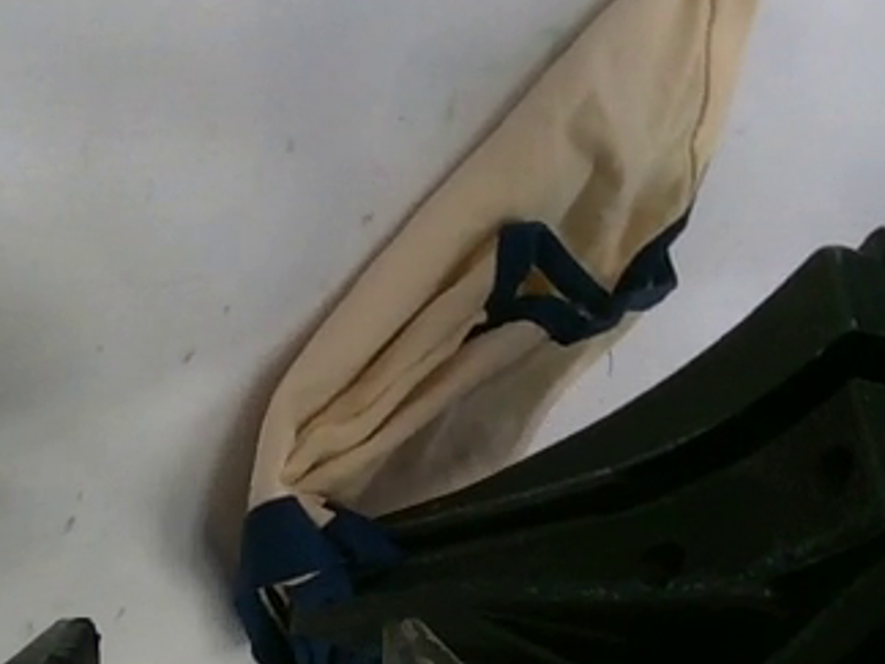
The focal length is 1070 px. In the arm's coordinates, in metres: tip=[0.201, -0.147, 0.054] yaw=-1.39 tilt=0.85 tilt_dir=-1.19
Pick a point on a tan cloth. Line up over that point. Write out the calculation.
Tan cloth: at (389, 413)
Where the gripper would land: (31, 477)
Error right in the image ≈ 0.080 m
Error up in the image ≈ -0.026 m, ignoring height (the point only appears above the landing spot because of the viewpoint)
Image right, in the arm's axes = (cos(yaw), sin(yaw)) = (cos(-1.39), sin(-1.39)) = (0.180, -0.984)
Image up, in the arm's axes = (-sin(yaw), cos(yaw)) = (0.984, 0.180)
Move = error right × image right + error up × image up = 0.080 × (0.180, -0.984) + (-0.026) × (0.984, 0.180) = (-0.011, -0.083) m
Goal = tip + move = (0.201, -0.147) + (-0.011, -0.083) = (0.190, -0.230) m
Length of the move = √((-0.011)² + (-0.083)²) = 0.084 m
Lined up already (within 0.02 m)? 0.084 ≥ 0.02, so no
